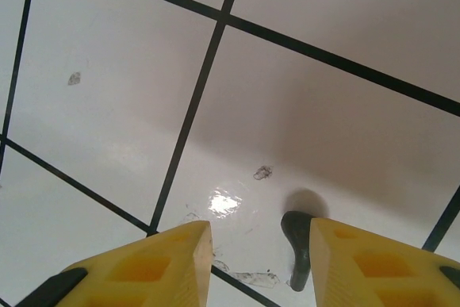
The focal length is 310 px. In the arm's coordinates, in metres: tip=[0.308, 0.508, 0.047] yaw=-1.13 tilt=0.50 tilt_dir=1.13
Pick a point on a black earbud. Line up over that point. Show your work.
Black earbud: at (297, 247)
Going straight down, the gripper lands at: (284, 203)
Gap right in the image ≈ 0.007 m
Gap up in the image ≈ -0.014 m
Image right, in the arm's axes = (cos(yaw), sin(yaw)) = (cos(-1.13), sin(-1.13)) = (0.427, -0.904)
Image up, in the arm's axes = (-sin(yaw), cos(yaw)) = (0.904, 0.427)
Move = gap right · image right + gap up · image up = 0.007 · (0.427, -0.904) + (-0.014) · (0.904, 0.427) = (-0.010, -0.012) m
New position = tip + move = (0.308, 0.508) + (-0.010, -0.012) = (0.298, 0.496) m
Distance to move = √((-0.010)² + (-0.012)²) = 0.016 m
Lined up before the move (within 0.02 m)? 0.016 < 0.02, so yes
